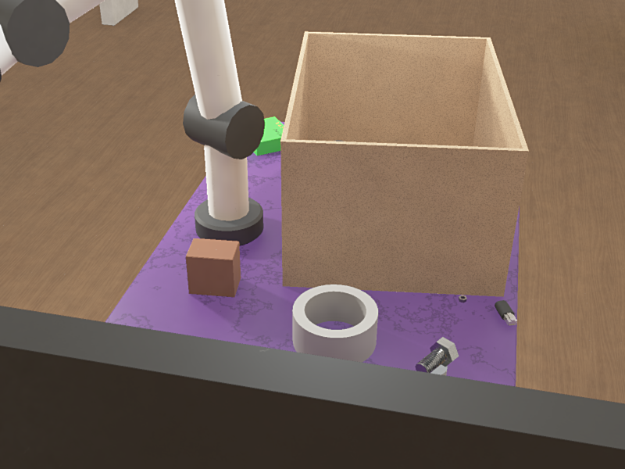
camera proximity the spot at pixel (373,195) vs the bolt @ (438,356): The bolt @ (438,356)
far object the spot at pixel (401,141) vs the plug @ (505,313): The spot at pixel (401,141)
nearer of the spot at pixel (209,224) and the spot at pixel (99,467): The spot at pixel (99,467)
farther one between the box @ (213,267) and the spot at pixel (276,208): The spot at pixel (276,208)
